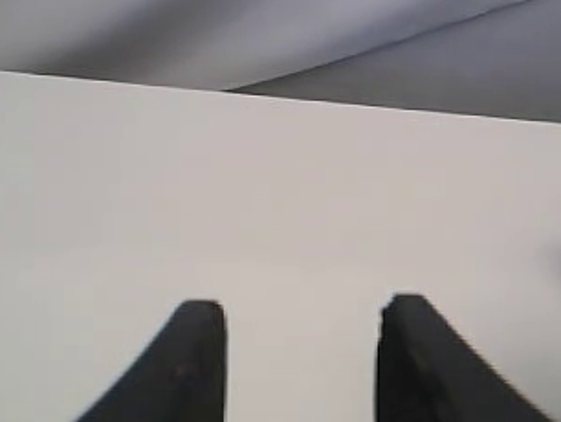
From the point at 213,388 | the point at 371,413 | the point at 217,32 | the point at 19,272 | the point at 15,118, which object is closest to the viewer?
the point at 213,388

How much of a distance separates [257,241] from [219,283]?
0.048 metres

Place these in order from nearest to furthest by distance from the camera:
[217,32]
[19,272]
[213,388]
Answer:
[213,388], [19,272], [217,32]

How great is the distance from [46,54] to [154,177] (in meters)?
0.454

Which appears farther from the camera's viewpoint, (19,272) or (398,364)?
(19,272)

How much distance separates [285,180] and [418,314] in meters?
0.487

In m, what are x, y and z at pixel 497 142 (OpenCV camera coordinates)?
(0.164, -0.052, 0.677)

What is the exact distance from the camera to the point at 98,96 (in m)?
0.690

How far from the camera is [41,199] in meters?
0.553

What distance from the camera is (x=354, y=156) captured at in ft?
2.088

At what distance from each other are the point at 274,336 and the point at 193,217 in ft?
0.394

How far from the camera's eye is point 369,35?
0.969 metres

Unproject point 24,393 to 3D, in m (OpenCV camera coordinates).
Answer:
(-0.114, 0.081, 0.411)

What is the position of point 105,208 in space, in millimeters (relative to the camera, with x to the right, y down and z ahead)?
(-106, -2, 549)

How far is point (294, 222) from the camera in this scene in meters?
0.552

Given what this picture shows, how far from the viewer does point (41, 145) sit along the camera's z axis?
2.006 feet

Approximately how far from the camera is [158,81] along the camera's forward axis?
39.37 inches

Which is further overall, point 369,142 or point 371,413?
point 369,142

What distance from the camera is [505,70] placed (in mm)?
989

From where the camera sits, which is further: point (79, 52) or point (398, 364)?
point (79, 52)

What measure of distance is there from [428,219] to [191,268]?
0.160 metres

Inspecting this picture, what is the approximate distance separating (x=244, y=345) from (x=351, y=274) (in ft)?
0.289

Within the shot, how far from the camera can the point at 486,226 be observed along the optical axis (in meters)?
0.566
